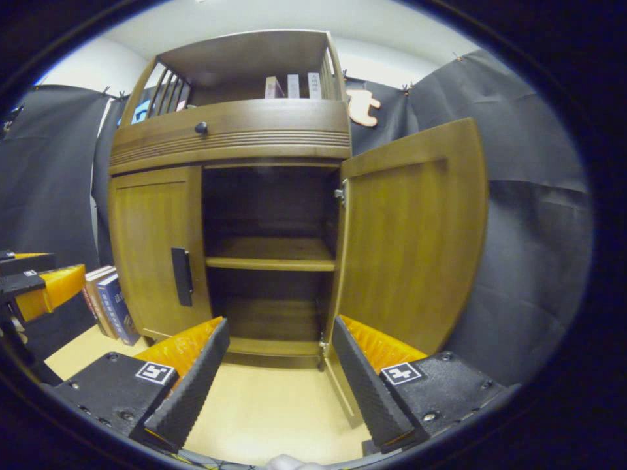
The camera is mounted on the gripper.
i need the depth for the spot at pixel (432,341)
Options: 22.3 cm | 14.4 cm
14.4 cm
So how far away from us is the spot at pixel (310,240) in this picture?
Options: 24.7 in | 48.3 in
24.7 in
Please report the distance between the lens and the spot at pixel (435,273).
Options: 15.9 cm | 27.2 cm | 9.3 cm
15.9 cm
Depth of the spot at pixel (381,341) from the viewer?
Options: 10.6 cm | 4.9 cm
10.6 cm
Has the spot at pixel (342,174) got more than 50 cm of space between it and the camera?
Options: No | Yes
No
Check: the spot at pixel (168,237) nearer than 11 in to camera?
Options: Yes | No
No
